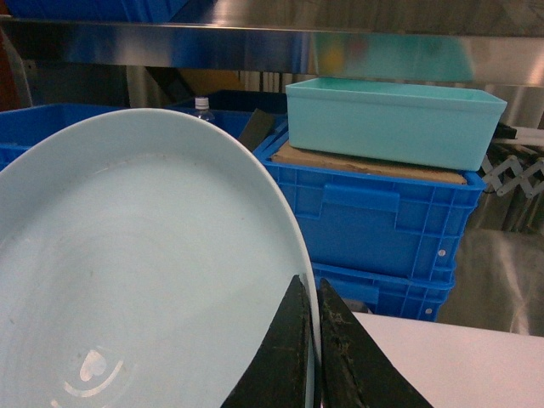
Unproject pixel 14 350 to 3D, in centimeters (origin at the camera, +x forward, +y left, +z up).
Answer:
(12.7, 9.8, -5.2)

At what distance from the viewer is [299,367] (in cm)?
6.7

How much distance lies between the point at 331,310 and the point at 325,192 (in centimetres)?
40.6

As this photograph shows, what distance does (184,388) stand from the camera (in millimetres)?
108

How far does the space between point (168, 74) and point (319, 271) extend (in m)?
1.108

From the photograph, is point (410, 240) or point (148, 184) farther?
point (410, 240)

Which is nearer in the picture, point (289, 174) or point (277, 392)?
point (277, 392)

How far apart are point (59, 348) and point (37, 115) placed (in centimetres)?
93.7

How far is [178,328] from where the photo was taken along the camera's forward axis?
11.8cm

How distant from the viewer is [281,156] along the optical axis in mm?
526

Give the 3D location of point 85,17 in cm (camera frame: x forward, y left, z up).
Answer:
(74.3, 41.8, 42.5)

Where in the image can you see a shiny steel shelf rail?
(255,42)

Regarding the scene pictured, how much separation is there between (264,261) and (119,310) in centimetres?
6.1

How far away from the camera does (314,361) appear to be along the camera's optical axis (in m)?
0.087

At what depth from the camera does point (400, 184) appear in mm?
461

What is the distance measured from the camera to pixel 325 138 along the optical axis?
1.817ft

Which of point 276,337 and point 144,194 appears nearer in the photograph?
point 276,337

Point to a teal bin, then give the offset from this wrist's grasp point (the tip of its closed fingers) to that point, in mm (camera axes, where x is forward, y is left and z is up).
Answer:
[391, 118], offset (404, -161, 161)

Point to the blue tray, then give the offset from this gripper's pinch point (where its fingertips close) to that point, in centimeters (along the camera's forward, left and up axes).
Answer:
(357, 225), offset (40.3, -11.0, 0.2)

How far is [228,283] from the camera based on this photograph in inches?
4.59
